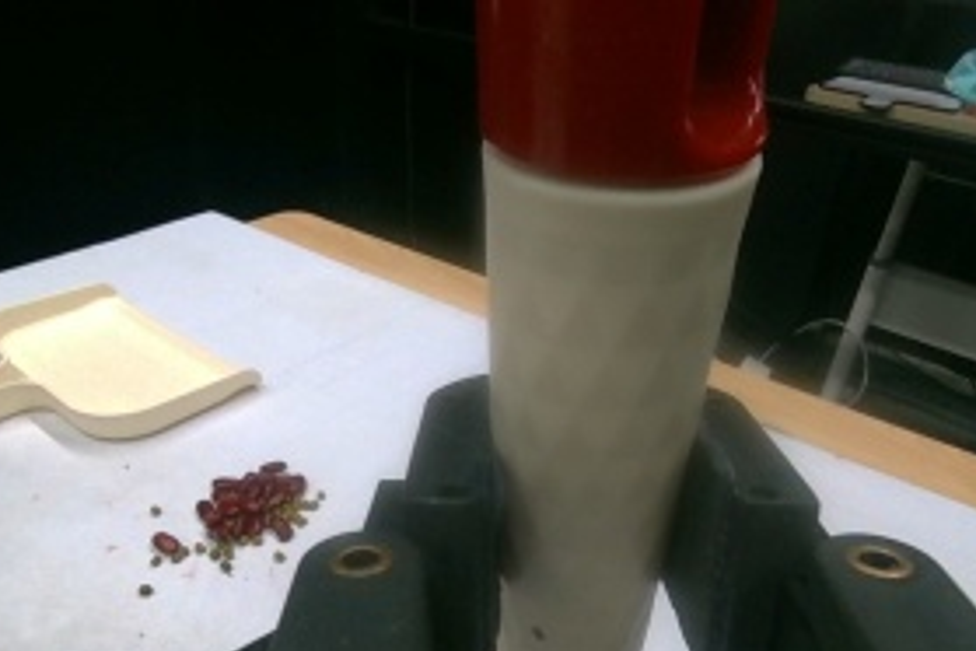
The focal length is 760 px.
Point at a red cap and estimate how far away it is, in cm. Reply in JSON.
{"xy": [624, 78], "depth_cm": 5.5}
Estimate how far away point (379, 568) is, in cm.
7.0
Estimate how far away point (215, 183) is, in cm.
139.5
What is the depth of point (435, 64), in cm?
146.1
